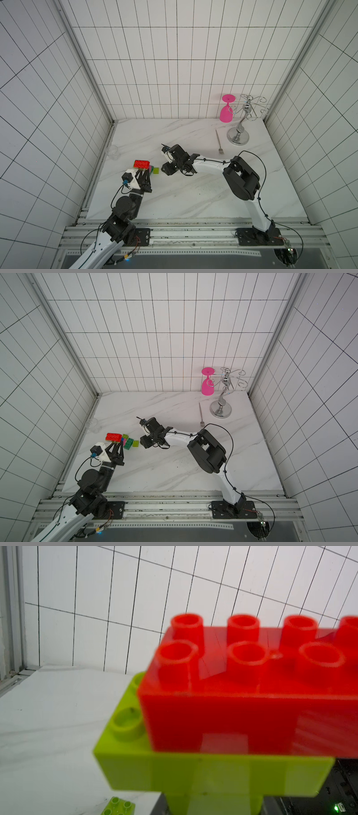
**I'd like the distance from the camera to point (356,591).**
roughly 55.9 cm

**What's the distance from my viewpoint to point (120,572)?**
roughly 53.6 cm

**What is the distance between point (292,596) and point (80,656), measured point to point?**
roughly 61.5 cm

